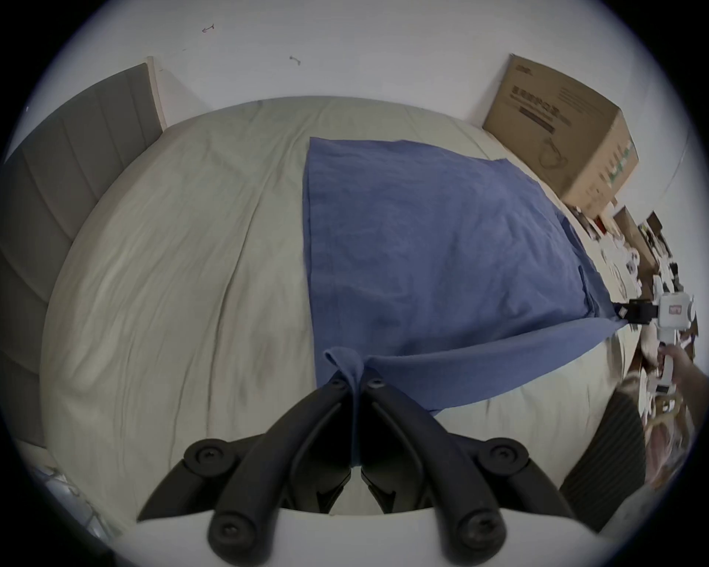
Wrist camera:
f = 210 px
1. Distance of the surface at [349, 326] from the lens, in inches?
~6.3 in.
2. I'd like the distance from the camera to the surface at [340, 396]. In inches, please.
~3.1 in.
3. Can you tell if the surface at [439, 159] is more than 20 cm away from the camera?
Yes.
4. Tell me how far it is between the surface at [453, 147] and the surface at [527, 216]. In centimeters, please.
~26.8 cm.
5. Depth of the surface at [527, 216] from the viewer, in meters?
~0.293 m.
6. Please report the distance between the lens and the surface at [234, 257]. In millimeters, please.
~184 mm.
